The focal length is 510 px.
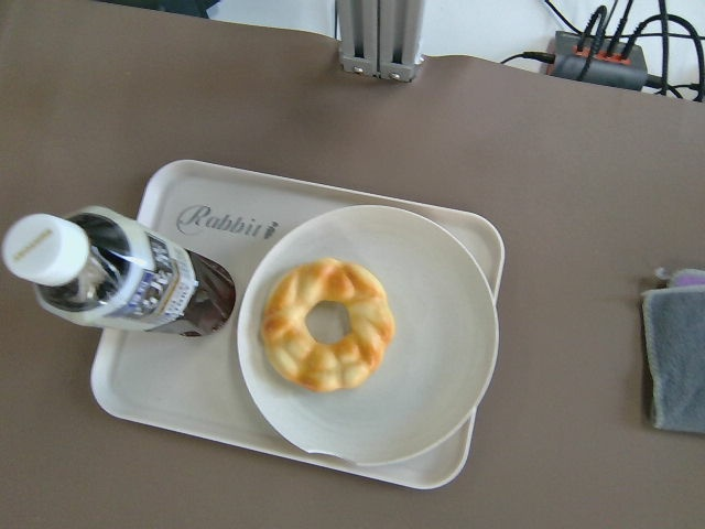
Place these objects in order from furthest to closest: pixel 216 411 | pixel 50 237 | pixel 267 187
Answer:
1. pixel 267 187
2. pixel 216 411
3. pixel 50 237

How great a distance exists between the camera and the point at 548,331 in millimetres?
409

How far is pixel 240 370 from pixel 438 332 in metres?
0.17

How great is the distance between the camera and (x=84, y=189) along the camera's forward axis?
454 millimetres

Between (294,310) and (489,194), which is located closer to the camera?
(294,310)

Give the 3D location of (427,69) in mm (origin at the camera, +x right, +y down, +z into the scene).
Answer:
(65, -170, 449)

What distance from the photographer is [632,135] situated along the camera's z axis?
1.413 feet

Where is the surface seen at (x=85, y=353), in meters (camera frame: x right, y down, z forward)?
(-0.227, 0.076, 0.430)

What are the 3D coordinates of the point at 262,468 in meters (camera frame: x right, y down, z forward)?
(-0.073, 0.164, 0.406)

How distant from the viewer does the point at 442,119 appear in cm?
44.2

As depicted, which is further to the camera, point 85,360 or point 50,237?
point 85,360

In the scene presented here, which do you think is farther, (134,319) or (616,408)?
(616,408)

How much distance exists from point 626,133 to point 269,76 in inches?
12.36

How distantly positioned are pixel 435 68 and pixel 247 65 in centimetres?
17.0

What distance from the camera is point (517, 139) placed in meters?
0.44

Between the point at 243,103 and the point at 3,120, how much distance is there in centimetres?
22.6

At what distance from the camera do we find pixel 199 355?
0.42 meters

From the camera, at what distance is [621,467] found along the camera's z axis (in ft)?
1.28

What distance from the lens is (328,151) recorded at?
444mm

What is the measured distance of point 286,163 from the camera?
1.460ft

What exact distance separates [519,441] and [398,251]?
176 millimetres

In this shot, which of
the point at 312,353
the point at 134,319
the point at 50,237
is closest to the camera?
the point at 50,237

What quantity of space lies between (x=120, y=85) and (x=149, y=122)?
0.157 ft
